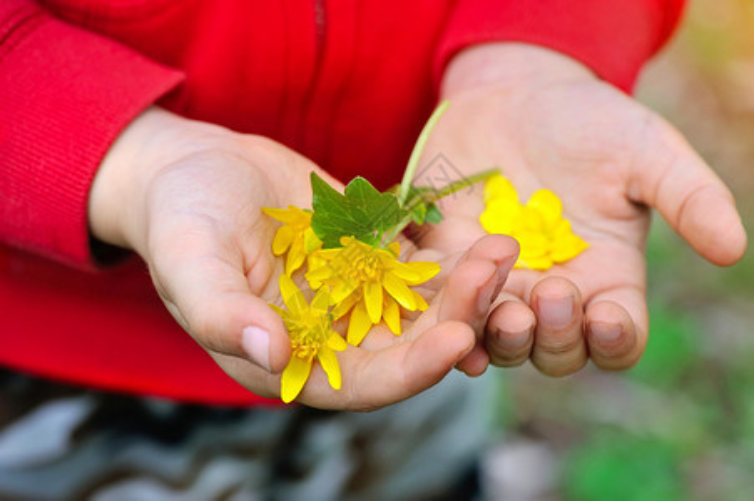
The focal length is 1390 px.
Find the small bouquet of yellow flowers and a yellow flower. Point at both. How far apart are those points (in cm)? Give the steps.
Small bouquet of yellow flowers: at (366, 259), depth ≈ 39.3 cm
Yellow flower: at (370, 284), depth ≈ 39.1 cm
Offset across the image ≈ 0.7 cm
Depth offset = 39.3 - 39.1 = 0.2 cm
Distance = sqrt(offset across the image^2 + depth offset^2) = sqrt(0.7^2 + 0.2^2) = 0.7 cm
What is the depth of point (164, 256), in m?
0.369
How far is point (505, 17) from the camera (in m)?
0.483
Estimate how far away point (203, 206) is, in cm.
38.4
